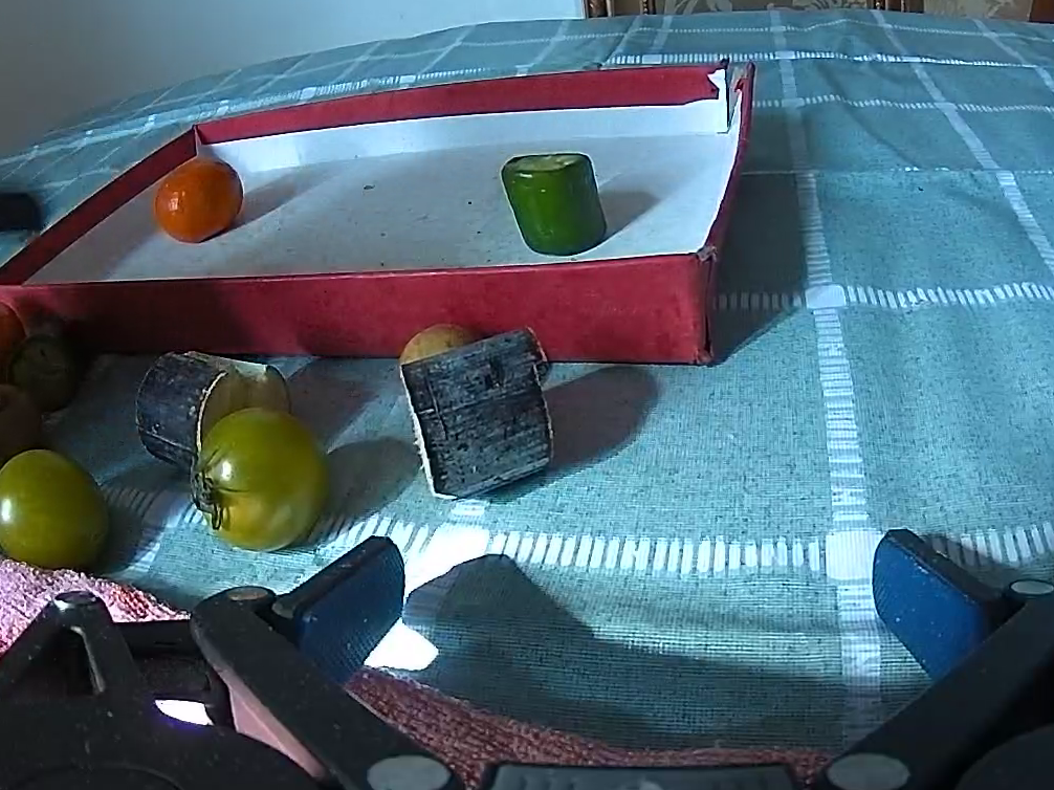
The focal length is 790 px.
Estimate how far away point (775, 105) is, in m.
0.41
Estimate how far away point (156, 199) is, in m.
0.32
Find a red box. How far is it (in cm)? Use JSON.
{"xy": [330, 301], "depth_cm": 22.0}
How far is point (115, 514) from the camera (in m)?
0.18
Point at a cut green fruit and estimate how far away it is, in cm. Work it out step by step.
Location: (551, 188)
Endpoints: (513, 213), (597, 193)
Size in the image = √((597 - 513)² + (213 - 193)²) = 86 px
Physical size ≈ 3.1 cm
Distance = focal length · physical size / size in the image = 790 · 3.1 / 86 = 28.5 cm
